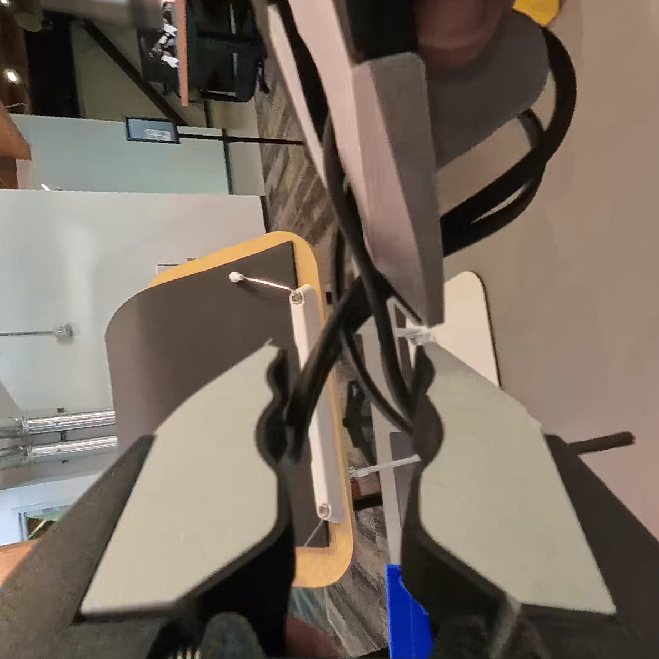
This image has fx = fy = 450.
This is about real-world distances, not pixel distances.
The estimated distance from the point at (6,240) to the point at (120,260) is 95 centimeters.
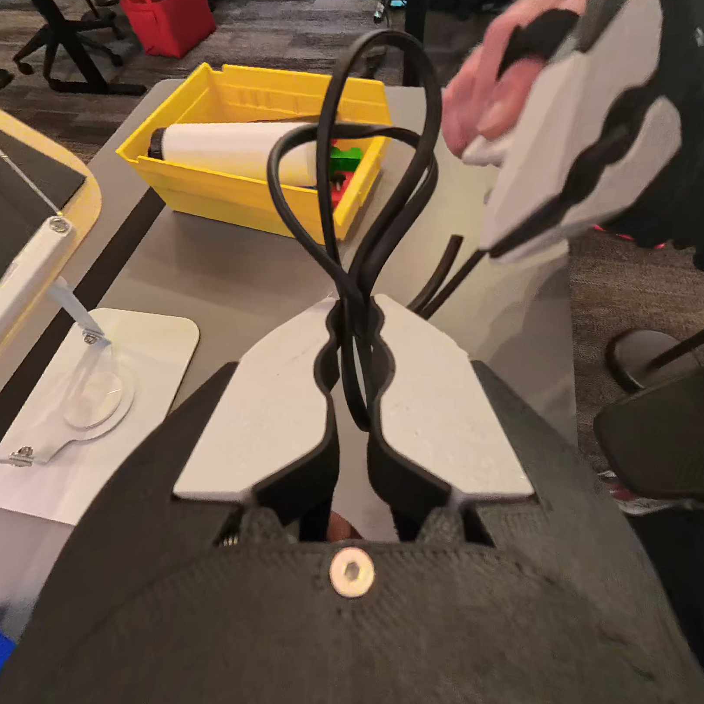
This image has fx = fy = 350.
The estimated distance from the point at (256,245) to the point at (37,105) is 265 centimeters.
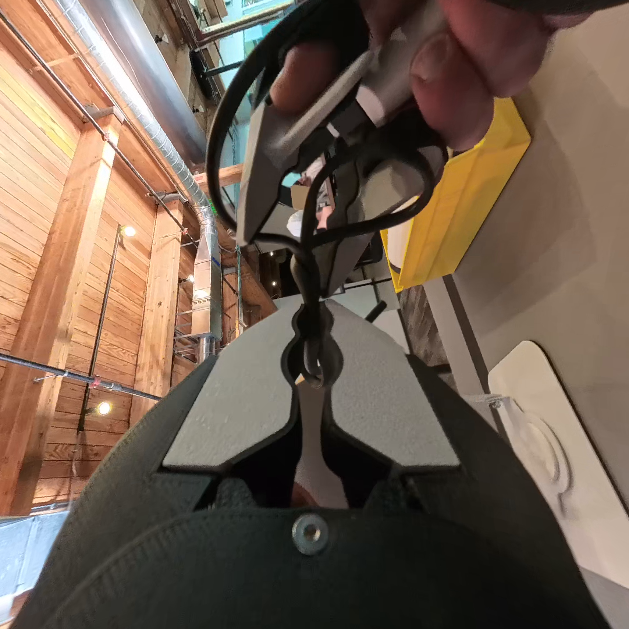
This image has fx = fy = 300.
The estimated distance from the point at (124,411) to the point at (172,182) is 334 centimeters.
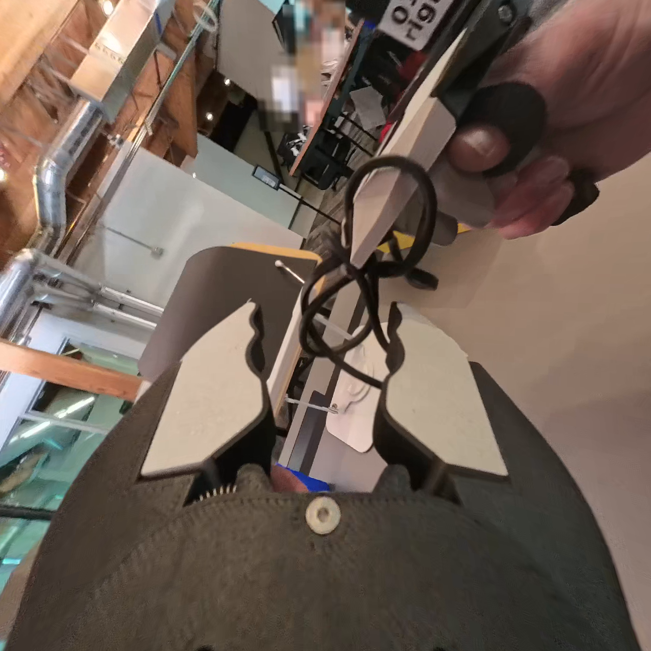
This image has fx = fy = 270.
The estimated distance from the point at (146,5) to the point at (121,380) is 373 centimeters.
